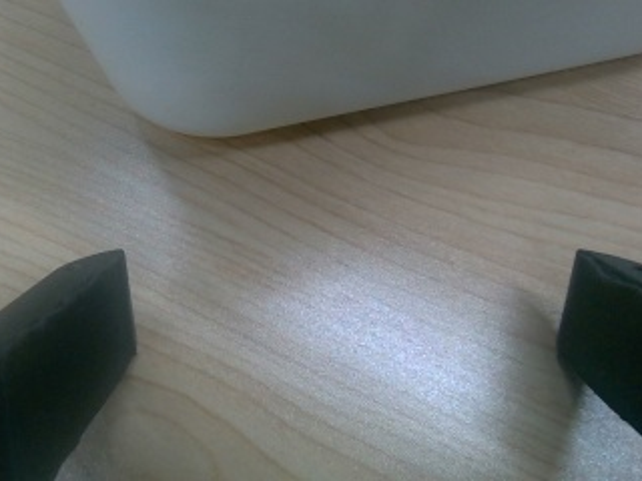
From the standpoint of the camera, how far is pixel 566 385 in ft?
0.308

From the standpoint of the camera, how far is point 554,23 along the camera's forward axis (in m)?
0.108

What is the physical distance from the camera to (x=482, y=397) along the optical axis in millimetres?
92

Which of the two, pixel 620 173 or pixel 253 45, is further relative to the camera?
pixel 620 173

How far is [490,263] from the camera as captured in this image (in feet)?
0.348

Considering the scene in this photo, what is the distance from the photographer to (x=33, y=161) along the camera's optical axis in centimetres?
11.6

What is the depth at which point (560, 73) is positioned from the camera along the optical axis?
135mm

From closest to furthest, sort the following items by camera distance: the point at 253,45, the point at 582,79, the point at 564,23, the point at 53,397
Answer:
the point at 53,397, the point at 253,45, the point at 564,23, the point at 582,79

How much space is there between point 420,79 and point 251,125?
4.5 centimetres

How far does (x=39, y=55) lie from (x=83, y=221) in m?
0.067

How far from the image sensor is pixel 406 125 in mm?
124

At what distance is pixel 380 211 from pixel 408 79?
0.034m

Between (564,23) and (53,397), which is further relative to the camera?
(564,23)

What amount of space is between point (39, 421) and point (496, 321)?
0.089 m

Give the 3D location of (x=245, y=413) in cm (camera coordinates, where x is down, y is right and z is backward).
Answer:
(3.6, -1.6, -8.9)

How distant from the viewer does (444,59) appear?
0.107 m

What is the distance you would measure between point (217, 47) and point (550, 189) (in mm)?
90

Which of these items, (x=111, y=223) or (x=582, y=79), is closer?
(x=111, y=223)

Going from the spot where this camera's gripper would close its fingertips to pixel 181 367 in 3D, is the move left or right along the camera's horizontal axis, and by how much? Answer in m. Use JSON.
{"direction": "left", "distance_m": 0.035}

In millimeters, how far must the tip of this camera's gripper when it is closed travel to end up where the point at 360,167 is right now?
27

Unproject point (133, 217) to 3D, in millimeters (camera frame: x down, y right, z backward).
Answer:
(-6, -48, -109)

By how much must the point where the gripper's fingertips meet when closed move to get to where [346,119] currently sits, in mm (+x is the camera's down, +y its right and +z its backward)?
(-41, 2, -12)

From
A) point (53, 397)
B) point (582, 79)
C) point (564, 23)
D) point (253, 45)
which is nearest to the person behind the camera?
point (53, 397)

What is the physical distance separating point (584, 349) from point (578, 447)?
2.4 centimetres

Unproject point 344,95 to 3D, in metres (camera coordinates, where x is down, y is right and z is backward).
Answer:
(-0.036, 0.006, -0.109)

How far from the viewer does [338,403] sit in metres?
0.091

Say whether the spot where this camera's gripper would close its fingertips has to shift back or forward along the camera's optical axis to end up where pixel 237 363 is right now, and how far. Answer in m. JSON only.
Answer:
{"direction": "back", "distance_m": 0.019}
